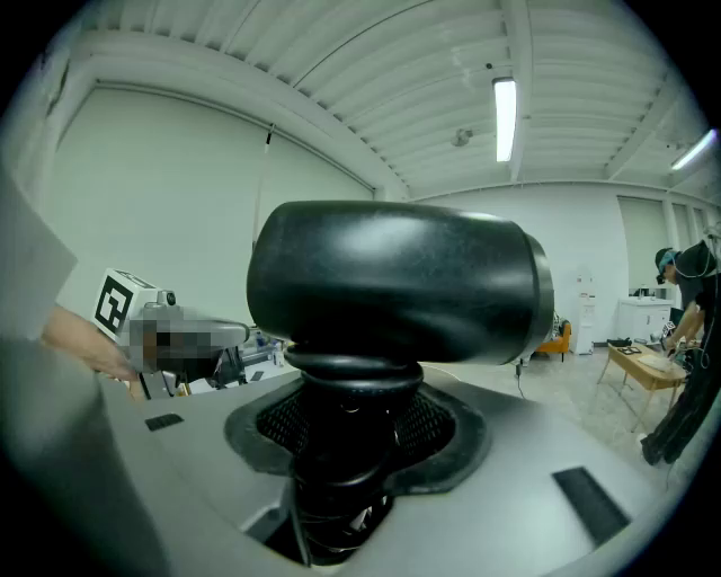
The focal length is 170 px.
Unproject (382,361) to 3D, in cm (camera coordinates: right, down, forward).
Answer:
(0.9, 2.9, 6.1)

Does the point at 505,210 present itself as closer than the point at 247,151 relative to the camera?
No

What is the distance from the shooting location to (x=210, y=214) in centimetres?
93.2

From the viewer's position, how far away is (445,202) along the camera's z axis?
9.433 feet

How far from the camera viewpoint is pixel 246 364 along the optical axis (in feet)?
3.941

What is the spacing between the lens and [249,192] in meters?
1.150

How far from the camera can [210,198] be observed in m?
0.915

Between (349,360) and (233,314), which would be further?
(233,314)

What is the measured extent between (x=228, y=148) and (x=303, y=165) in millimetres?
784

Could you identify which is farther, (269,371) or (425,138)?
(425,138)

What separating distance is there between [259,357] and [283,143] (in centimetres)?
205.6

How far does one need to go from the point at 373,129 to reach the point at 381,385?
8.111 ft

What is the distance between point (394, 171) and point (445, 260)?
3.172 m

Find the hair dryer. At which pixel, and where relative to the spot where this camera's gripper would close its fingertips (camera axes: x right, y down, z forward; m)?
[395, 281], offset (0.018, -0.054, -0.056)

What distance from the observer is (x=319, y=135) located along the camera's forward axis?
1441 millimetres

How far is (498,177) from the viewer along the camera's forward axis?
209.1cm

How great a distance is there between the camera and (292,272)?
5.5 centimetres

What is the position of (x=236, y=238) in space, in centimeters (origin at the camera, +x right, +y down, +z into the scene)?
(-91.9, -34.4, 110.0)
